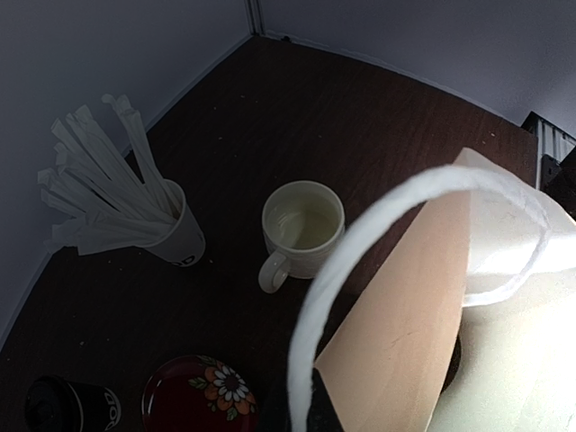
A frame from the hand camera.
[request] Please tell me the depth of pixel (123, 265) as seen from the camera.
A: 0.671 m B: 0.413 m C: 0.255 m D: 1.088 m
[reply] B
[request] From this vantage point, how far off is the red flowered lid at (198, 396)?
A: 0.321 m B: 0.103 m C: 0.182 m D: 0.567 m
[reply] A
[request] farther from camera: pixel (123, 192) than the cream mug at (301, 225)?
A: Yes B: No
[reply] B
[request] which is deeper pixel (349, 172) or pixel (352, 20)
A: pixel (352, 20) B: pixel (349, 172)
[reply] A
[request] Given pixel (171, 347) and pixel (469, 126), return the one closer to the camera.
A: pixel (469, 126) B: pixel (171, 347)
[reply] B
